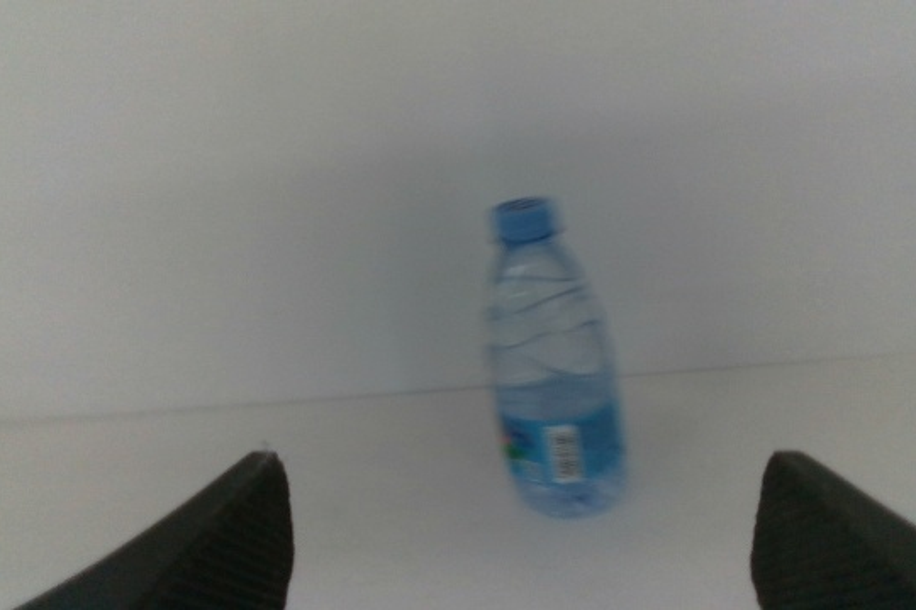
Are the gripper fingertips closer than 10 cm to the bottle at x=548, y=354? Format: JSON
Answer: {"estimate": false}
